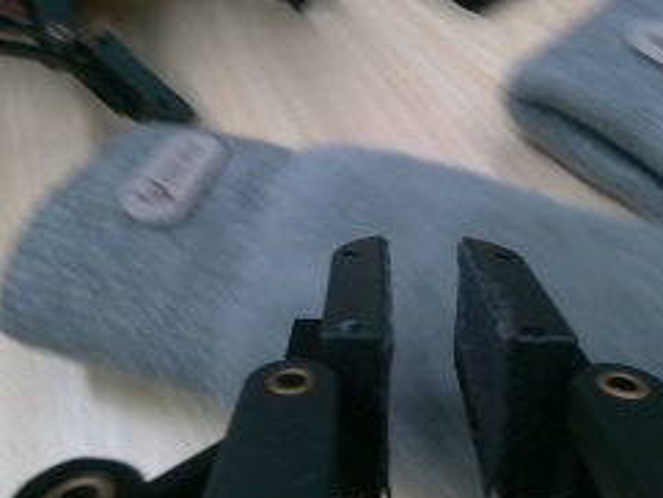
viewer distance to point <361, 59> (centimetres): 23
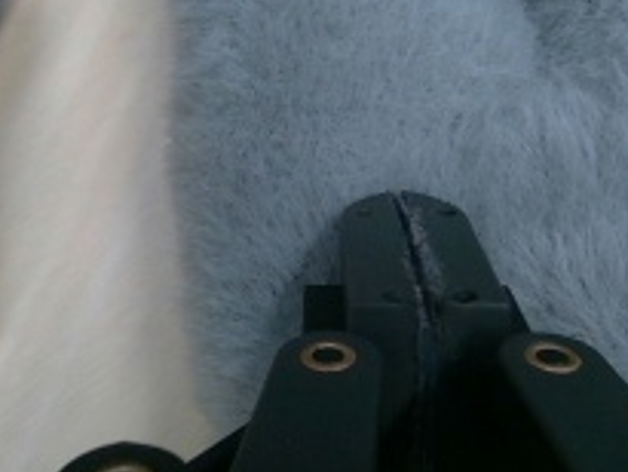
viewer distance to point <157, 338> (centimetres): 12
